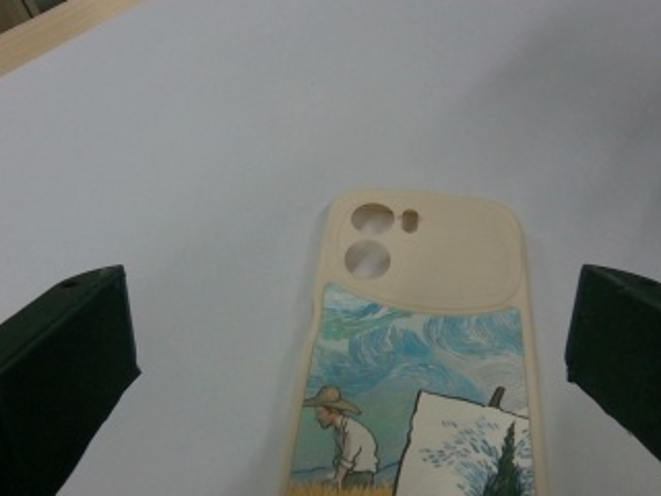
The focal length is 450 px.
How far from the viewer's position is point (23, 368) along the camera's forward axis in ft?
0.187

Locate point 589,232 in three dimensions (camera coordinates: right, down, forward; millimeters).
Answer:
(116, -7, 204)

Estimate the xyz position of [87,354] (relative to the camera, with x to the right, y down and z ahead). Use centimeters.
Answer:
(-3.8, 1.7, 6.9)

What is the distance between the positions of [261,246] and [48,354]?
0.140 metres

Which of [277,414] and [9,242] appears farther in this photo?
[9,242]

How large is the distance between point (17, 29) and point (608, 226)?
0.446 metres

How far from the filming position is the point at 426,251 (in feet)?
0.610

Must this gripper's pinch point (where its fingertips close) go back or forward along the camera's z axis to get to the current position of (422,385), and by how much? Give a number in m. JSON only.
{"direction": "forward", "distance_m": 0.039}

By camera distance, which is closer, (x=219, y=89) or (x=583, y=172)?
(x=583, y=172)

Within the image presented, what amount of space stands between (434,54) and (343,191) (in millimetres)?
130

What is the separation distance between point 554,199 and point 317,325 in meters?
0.132

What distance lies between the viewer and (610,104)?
0.255 metres

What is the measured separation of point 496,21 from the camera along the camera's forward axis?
12.07 inches

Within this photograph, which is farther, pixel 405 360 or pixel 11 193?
pixel 11 193

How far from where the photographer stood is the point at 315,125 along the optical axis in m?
0.248

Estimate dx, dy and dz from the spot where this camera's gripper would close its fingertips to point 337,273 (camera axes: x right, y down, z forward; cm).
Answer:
(-0.2, 0.3, 6.6)

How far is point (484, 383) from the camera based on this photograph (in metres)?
0.154

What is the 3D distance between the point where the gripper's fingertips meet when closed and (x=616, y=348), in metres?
0.058

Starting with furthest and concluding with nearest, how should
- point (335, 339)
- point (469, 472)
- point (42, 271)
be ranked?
point (42, 271) > point (335, 339) > point (469, 472)

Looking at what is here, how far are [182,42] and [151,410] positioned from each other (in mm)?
246

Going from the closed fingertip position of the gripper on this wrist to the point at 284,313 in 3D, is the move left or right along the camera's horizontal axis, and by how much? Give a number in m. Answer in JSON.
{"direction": "left", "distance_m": 0.024}

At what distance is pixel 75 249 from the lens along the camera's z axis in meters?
0.199

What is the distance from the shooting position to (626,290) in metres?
0.072

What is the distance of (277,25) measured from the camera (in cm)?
31.0

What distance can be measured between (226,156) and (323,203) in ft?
0.201

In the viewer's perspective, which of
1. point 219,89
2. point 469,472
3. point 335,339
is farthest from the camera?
point 219,89

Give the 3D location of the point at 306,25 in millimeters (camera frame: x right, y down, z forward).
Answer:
(-17, -154, 310)
